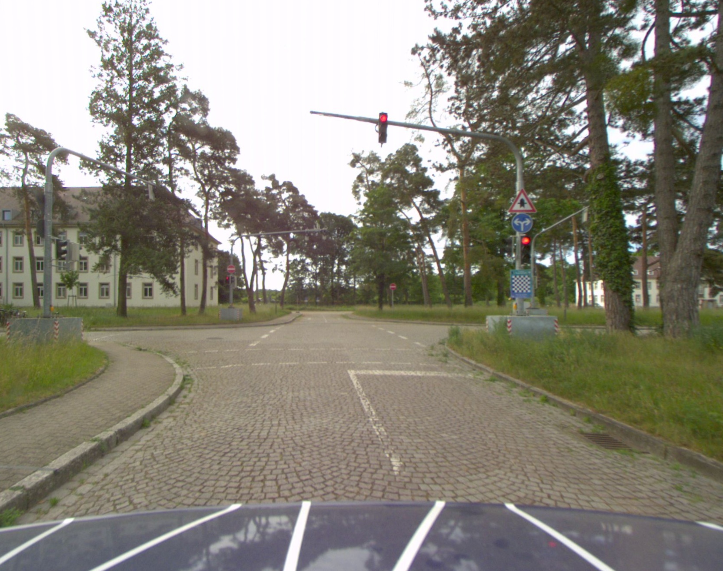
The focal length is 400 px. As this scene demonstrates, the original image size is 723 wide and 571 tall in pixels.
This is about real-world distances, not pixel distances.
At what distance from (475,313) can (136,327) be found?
24486 mm

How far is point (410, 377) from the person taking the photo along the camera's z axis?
9037 millimetres

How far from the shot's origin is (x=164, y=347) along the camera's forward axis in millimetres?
13930

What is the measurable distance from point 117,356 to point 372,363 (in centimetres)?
777

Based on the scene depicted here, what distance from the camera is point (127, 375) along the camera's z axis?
324 inches

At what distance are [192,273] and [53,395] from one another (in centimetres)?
4906

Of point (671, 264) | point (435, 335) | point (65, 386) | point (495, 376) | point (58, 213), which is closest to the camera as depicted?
point (65, 386)

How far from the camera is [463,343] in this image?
13.5 m

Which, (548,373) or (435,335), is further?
(435,335)

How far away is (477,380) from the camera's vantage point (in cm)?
938

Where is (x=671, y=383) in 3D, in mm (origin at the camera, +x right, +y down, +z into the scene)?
(4948, 1622, 7166)

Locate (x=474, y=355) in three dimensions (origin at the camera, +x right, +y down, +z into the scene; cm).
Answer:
(288, 188, 1091)

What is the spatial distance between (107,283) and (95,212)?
91.1 ft

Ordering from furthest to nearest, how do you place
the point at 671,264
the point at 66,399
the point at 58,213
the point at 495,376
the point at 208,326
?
1. the point at 58,213
2. the point at 208,326
3. the point at 671,264
4. the point at 495,376
5. the point at 66,399

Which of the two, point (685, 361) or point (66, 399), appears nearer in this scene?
point (66, 399)

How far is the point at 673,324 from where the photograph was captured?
12299 mm

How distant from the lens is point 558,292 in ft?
220

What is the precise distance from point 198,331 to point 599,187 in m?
18.7

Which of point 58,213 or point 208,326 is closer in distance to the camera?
point 208,326

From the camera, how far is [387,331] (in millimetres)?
22202

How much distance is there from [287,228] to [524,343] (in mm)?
25913

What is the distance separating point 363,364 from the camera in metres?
10.6

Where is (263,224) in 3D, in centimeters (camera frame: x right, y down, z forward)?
(-809, -489, 3115)
